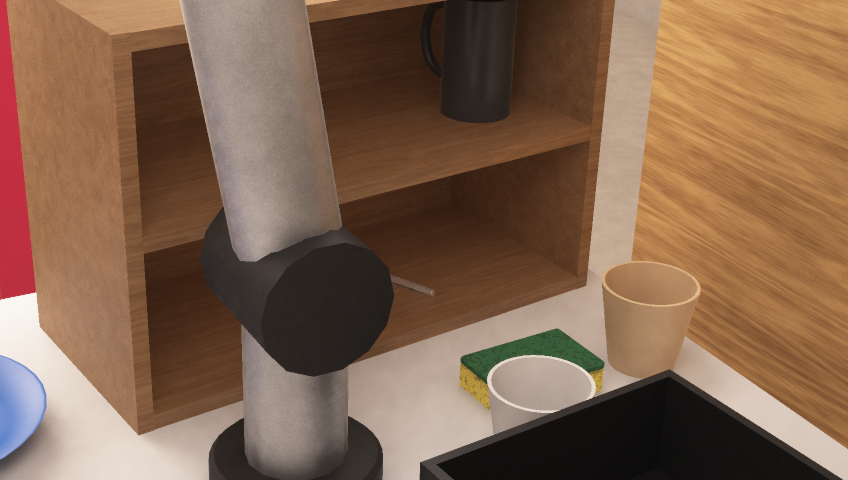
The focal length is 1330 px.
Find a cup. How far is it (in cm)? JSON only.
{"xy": [646, 326], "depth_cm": 110.6}
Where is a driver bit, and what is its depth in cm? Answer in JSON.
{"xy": [412, 286], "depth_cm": 123.5}
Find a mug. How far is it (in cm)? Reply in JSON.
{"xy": [473, 57], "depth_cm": 117.9}
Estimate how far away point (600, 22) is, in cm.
116.7
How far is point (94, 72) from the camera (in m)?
0.934
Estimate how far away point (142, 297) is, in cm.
98.8
